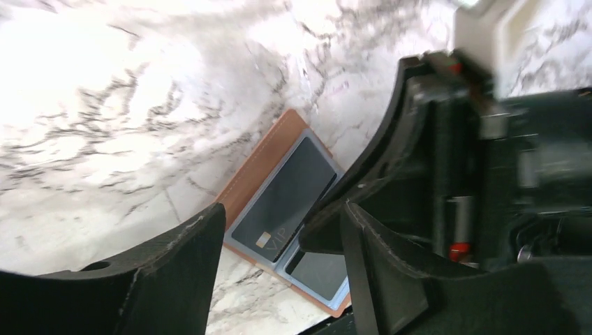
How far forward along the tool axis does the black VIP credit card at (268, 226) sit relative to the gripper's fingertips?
~1.1 in
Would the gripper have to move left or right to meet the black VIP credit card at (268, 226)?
Left
